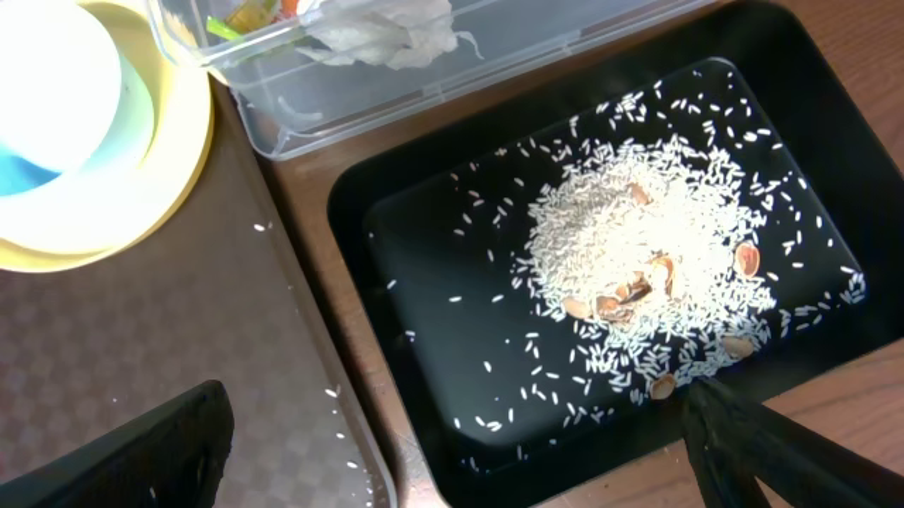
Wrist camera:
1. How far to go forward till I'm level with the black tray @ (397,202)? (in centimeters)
19.0
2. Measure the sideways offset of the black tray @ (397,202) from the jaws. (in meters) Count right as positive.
-0.031
